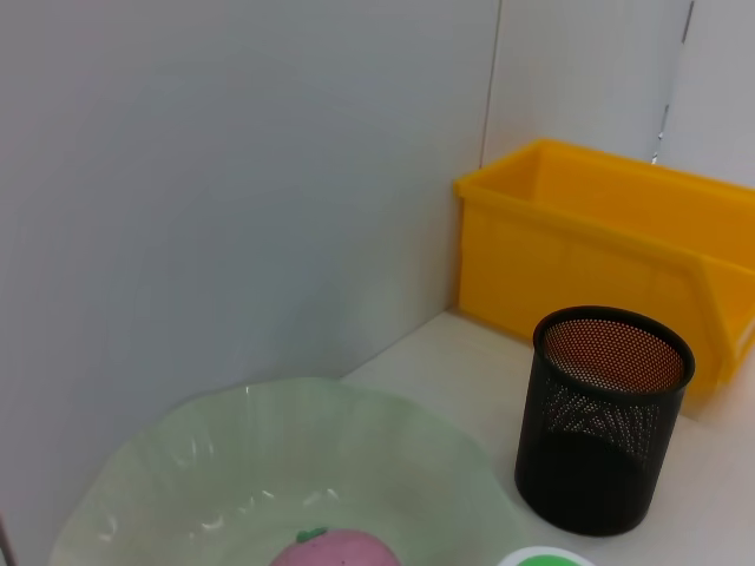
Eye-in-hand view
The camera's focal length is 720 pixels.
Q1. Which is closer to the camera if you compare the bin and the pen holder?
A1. the pen holder

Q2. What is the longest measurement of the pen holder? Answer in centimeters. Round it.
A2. roughly 13 cm

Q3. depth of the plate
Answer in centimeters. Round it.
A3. roughly 41 cm

